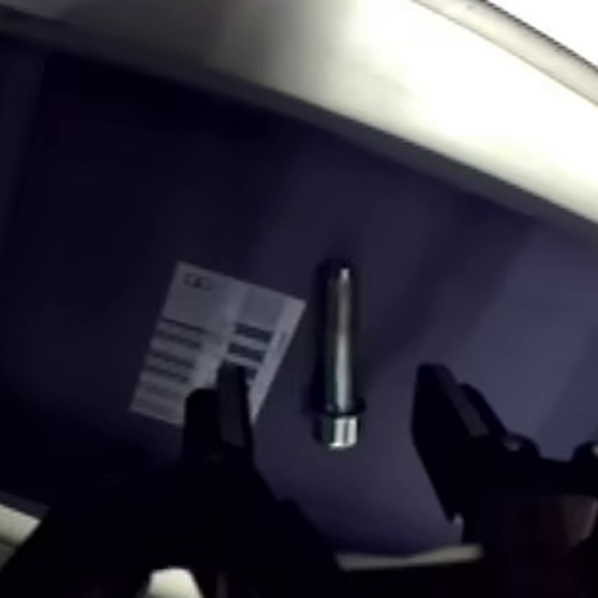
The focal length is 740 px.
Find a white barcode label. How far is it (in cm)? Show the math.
Pixel: (211, 342)
Opposite edges: (154, 334), (274, 374)
Size in the image = √((274 − 154)² + (374 − 334)²) = 126 px
Physical size ≈ 3.6 cm
Depth = focal length × physical size ÷ size in the image = 740 × 3.6 ÷ 126 = 21.1 cm
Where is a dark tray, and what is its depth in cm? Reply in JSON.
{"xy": [66, 182], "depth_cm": 18.7}
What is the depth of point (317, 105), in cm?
18.0
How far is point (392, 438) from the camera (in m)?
0.216
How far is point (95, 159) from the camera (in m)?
0.184
